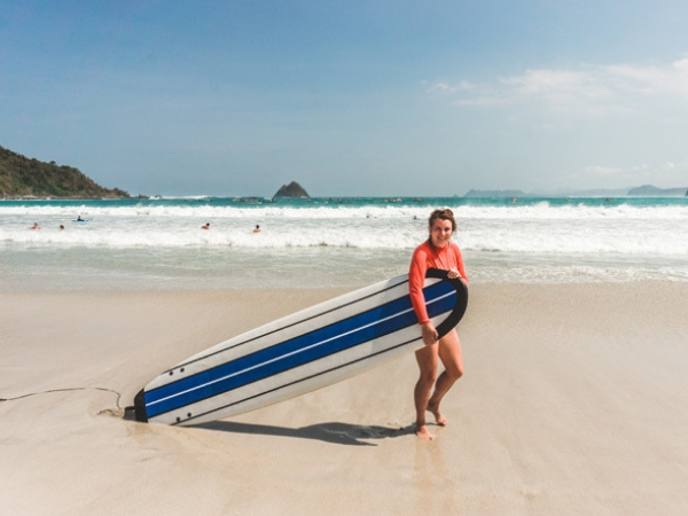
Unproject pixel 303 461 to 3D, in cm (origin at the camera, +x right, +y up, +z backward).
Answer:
(-23, -117, -278)

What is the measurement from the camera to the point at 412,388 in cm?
390

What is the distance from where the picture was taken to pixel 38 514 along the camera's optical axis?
2.13 metres

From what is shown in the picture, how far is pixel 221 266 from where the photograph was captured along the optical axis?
10.6 metres

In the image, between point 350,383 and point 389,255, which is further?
point 389,255

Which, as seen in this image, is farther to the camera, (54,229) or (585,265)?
(54,229)

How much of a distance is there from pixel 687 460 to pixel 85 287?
328 inches

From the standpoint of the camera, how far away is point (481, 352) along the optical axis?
4634mm

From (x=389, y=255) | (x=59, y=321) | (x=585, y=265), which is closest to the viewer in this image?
(x=59, y=321)

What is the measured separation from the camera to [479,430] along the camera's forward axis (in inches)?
123

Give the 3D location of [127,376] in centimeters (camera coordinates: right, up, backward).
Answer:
(-184, -102, -419)

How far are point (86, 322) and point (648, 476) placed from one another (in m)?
5.87

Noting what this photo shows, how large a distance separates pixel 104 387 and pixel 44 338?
184cm

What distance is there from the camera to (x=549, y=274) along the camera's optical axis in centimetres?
885

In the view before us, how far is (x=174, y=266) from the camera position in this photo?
1073cm

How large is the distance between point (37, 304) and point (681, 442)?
750cm

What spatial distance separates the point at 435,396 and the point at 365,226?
18530 millimetres

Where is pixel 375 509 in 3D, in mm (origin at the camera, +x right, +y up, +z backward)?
(150, -1184, -2249)

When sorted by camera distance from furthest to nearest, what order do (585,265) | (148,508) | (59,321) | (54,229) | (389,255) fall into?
(54,229)
(389,255)
(585,265)
(59,321)
(148,508)

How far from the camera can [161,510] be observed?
219 centimetres

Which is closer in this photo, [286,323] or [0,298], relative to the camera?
[286,323]

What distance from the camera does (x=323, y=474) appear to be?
263 cm

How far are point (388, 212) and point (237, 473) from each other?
29930 mm
